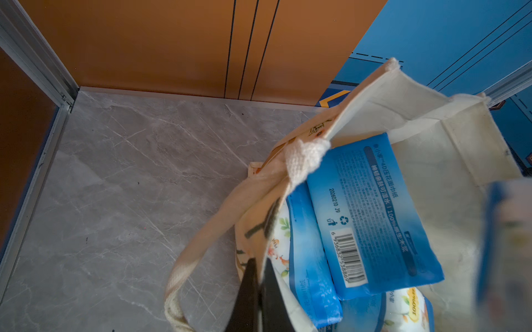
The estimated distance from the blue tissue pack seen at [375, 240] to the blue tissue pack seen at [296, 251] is 7.8 cm.
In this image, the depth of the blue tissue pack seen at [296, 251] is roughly 19.6 cm.
